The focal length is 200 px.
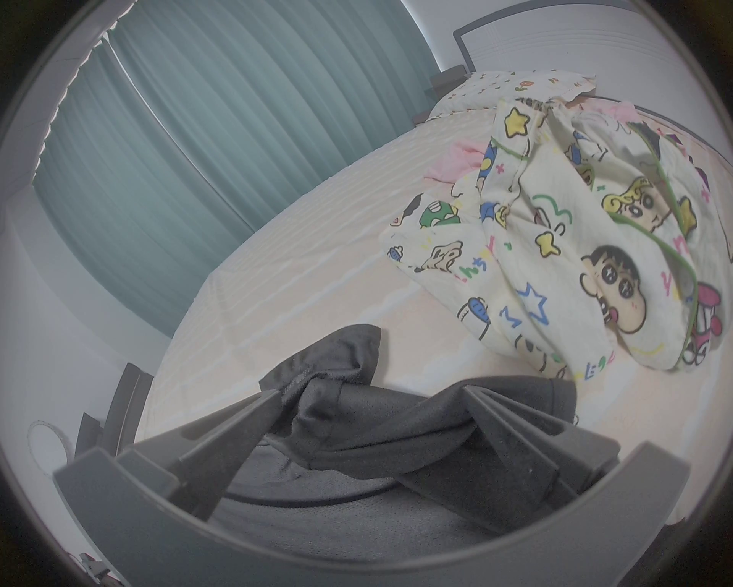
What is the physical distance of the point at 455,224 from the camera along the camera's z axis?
15.9cm

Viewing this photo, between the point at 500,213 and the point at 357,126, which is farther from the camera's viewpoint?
the point at 357,126

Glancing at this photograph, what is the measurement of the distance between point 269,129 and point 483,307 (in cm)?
143.0

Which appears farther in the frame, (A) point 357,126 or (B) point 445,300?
(A) point 357,126

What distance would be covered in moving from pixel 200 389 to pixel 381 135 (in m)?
1.515

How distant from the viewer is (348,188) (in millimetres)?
528

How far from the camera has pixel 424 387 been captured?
119 millimetres

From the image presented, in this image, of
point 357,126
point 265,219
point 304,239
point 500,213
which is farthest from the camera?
point 265,219

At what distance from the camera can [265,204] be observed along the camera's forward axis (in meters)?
1.184

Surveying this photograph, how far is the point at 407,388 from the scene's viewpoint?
125mm

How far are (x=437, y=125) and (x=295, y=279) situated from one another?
2.735 feet

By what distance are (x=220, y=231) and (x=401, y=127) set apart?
4.792 feet

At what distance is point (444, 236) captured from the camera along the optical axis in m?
0.160

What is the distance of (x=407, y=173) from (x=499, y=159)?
0.310 metres

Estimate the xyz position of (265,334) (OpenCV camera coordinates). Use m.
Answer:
(-0.138, 0.056, 0.253)

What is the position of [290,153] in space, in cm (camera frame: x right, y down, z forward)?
(-47.0, -87.2, 103.0)

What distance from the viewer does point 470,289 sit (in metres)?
0.122

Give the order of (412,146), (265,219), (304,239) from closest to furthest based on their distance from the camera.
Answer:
(304,239)
(412,146)
(265,219)

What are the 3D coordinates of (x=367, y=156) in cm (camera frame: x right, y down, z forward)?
(1.0, -64.9, 81.9)

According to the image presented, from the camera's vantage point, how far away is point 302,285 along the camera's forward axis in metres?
0.285

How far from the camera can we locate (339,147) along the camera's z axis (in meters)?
1.083

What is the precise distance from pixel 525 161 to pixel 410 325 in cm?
15.6

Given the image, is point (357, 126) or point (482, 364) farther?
point (357, 126)
